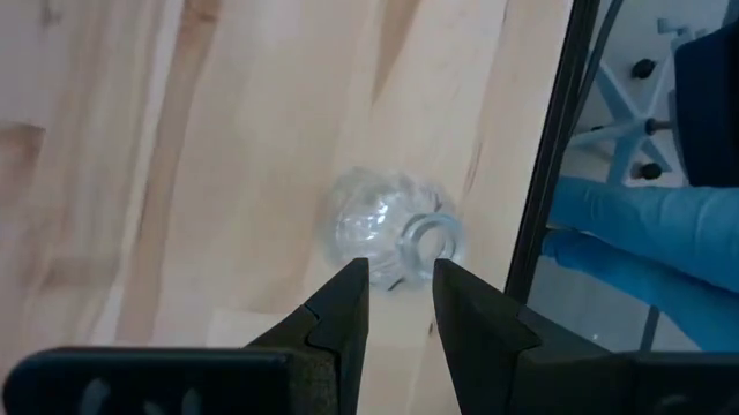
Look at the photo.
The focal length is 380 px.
the point at (151, 45) z distance from camera: 6.9 inches.
nearest pick (the point at (644, 319), the point at (74, 59)): The point at (74, 59).
depth order the point at (164, 239) vs the point at (461, 297) - farther: The point at (164, 239).
depth at the point at (542, 325): 2.6 inches.
